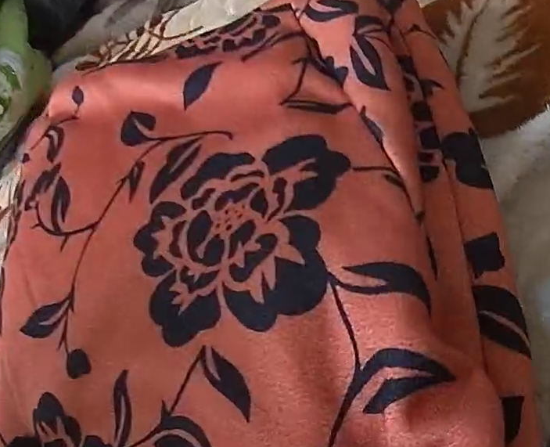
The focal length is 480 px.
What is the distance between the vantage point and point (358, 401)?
0.111 m

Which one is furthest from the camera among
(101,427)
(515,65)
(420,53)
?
(515,65)

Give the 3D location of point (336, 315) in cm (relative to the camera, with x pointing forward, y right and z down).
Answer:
(12.3, 1.6, 2.4)

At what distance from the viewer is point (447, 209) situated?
0.452ft

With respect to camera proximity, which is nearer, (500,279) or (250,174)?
(500,279)

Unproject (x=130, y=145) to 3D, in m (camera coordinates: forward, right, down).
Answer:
(0.202, -0.062, -0.036)

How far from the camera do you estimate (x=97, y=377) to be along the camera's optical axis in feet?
0.522

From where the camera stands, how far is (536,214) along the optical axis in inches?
6.12

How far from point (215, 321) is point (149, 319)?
1.12 inches

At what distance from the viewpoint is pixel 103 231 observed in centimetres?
18.5

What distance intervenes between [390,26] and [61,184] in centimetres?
15.7

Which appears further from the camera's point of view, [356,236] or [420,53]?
[420,53]

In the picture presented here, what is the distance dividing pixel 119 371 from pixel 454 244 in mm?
117

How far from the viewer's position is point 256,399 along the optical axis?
0.126 meters

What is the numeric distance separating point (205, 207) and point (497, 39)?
165mm

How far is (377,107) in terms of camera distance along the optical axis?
0.150m

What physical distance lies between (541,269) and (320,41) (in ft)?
0.382

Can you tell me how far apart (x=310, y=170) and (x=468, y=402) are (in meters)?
0.082

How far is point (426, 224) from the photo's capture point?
135 millimetres

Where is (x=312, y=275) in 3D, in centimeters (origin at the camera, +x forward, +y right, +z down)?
(13.1, 1.0, 1.4)

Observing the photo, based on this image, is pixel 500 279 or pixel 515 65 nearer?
pixel 500 279

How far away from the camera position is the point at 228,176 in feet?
0.535

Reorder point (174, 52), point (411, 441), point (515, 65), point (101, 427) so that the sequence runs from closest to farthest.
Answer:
point (411, 441) < point (101, 427) < point (515, 65) < point (174, 52)
